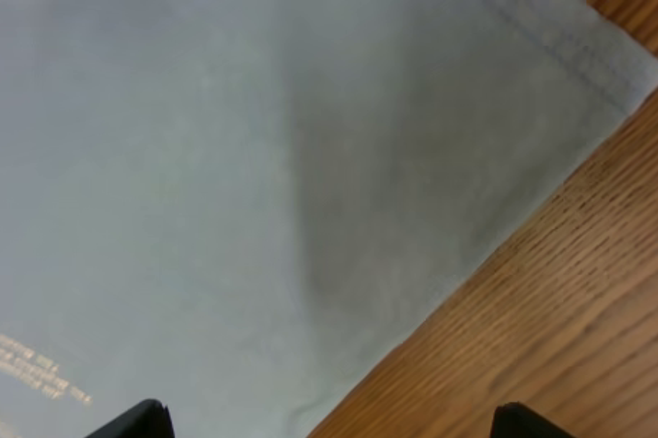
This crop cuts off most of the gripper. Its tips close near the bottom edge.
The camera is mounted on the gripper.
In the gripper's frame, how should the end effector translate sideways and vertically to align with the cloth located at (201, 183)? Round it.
5 centimeters left, then 2 centimeters up
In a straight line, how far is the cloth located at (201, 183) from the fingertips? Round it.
12 centimeters
